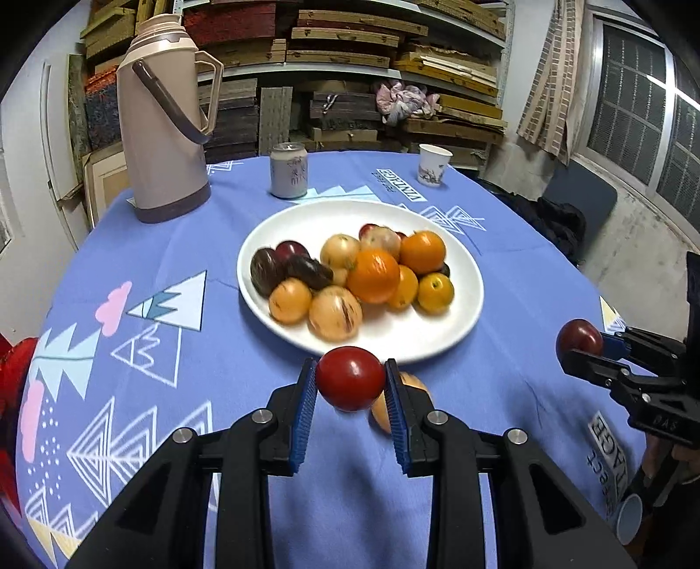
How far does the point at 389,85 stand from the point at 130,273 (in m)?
1.520

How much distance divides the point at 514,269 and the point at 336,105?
1.284 metres

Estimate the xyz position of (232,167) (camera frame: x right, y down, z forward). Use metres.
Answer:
(-0.277, -0.304, 0.530)

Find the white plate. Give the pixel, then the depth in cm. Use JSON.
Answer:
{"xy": [464, 324], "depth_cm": 22.6}

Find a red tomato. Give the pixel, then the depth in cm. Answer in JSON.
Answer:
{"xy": [350, 378], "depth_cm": 10.3}

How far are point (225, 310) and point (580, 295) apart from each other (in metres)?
0.508

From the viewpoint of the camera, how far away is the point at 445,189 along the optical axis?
0.543 meters

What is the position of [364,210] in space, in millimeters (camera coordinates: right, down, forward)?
(18, -123, 365)

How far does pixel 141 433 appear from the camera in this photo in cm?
14.8

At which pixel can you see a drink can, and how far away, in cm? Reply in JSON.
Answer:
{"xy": [288, 170], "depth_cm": 39.6}

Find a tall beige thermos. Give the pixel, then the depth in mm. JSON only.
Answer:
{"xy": [162, 131], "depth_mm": 276}

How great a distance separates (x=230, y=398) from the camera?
18.8 centimetres

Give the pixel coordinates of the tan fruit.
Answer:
(379,408)

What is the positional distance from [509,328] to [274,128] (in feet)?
4.623

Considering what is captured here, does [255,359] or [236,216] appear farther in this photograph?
[236,216]

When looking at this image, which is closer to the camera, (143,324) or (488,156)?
(143,324)

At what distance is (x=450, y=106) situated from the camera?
117.4 cm

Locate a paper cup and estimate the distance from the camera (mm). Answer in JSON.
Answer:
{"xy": [432, 164], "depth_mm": 508}

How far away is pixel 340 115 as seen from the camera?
1.179m

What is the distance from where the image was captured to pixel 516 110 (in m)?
1.165

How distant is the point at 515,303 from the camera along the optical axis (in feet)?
0.968

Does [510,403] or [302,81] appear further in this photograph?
[302,81]

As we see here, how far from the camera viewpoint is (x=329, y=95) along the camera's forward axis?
3.596 feet
